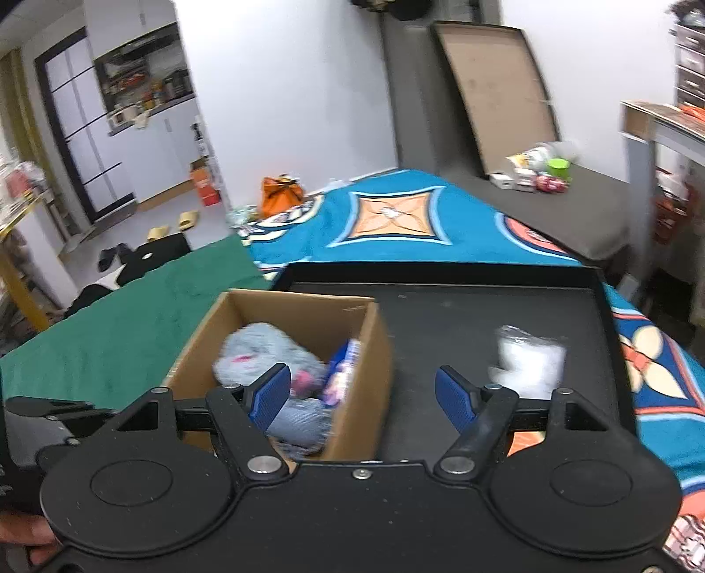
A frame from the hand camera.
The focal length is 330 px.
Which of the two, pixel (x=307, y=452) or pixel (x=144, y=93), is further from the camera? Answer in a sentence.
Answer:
Seen from the camera, of pixel (x=307, y=452) and pixel (x=144, y=93) the further one is pixel (x=144, y=93).
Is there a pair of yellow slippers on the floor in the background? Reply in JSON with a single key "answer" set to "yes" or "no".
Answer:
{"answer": "yes"}
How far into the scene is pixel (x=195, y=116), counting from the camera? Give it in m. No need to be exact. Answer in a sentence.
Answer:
Measured from the camera, pixel (x=195, y=116) is 2.1 m away.
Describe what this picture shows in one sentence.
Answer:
A black gripper with blue pads is held in front of an open cardboard box of soft grey-blue items and a black tray with a white plastic packet, on colorful patterned and green cloths in a room with a kitchen area behind.
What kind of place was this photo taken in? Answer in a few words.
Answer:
inside a home
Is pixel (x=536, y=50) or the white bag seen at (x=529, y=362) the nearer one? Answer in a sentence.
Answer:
Between pixel (x=536, y=50) and the white bag seen at (x=529, y=362), the one that comes first in depth is the white bag seen at (x=529, y=362).
